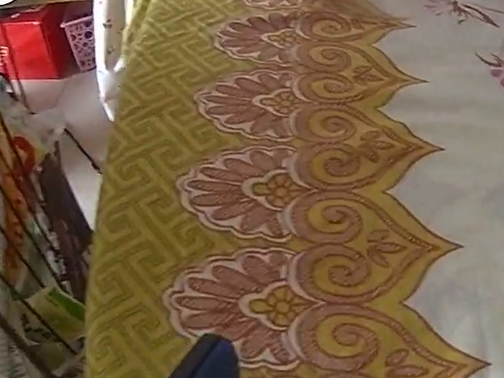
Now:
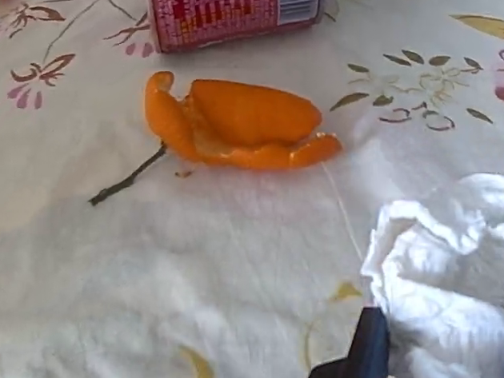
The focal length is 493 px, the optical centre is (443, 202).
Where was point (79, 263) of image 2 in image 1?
out of view
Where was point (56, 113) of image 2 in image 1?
out of view
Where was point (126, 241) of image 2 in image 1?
out of view
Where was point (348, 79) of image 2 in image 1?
out of view
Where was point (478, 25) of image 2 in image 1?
out of view
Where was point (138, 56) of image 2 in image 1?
out of view
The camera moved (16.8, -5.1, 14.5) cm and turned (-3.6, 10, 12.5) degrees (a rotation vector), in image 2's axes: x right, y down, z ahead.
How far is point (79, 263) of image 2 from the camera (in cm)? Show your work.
In image 1: out of view, so can't triangulate
Depth ≈ 14.2 cm
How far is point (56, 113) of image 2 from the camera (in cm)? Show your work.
In image 1: out of view, so can't triangulate
Depth ≈ 17.2 cm
